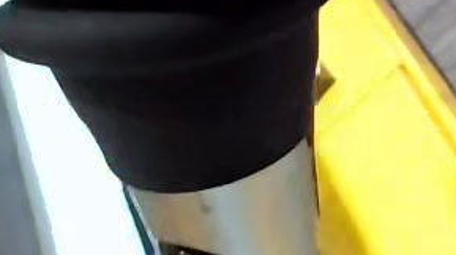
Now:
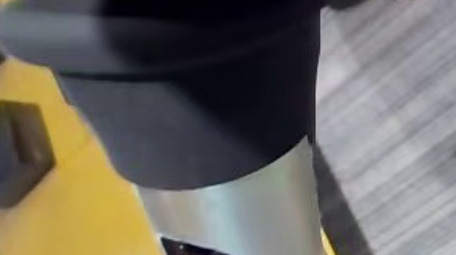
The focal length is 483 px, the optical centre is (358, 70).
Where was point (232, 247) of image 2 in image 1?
on the gripper
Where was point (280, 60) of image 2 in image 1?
on the gripper
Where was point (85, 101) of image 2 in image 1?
on the gripper
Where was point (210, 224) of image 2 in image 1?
on the gripper
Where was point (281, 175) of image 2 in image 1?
on the gripper
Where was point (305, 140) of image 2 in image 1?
on the gripper
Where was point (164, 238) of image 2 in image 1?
on the gripper
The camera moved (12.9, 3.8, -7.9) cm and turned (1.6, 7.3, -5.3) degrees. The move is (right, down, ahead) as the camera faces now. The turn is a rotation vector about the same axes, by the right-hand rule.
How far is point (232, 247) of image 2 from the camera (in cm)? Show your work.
In image 1: it moves with the camera, so can't triangulate
Estimated depth ≈ 7.6 cm
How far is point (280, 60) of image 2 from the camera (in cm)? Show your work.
In image 1: it moves with the camera, so can't triangulate
Estimated depth ≈ 6.4 cm
